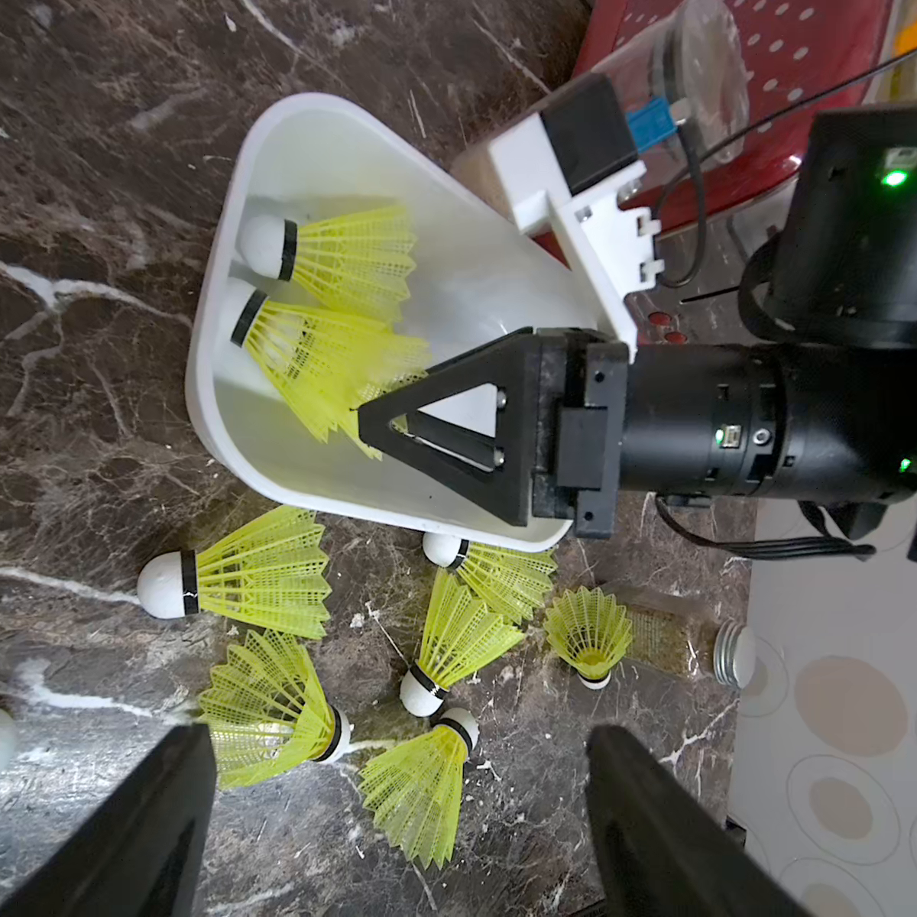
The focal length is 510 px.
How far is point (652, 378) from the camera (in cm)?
18.8
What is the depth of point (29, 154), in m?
0.205
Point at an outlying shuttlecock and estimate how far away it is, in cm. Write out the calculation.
Location: (254, 578)
Edge pixels: (163, 554), (321, 574)
Span in pixels = √((321 − 163)² + (574 − 554)²) = 159 px
Physical span ≈ 6.9 cm
Depth = focal length × physical span ÷ span in pixels = 510 × 6.9 ÷ 159 = 22.1 cm
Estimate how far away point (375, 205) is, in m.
0.265
